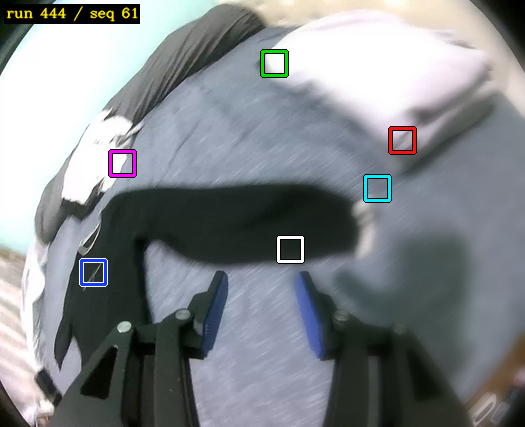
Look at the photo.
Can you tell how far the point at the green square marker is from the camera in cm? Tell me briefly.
Somewhere near 27.9 cm.
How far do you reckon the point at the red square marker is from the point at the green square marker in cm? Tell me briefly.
Around 27.8 cm.
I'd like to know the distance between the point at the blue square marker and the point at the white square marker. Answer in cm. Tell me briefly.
It's about 51.2 cm.
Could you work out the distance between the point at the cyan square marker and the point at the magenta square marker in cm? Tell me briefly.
Straight line: 75.2 cm.
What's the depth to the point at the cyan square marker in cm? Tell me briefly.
Roughly 18.0 cm.
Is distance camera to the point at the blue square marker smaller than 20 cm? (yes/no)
No
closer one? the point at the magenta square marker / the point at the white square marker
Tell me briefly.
Pretty sure it's the point at the white square marker.
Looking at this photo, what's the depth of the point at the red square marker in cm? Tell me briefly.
It's roughly 13.5 cm from the lens.
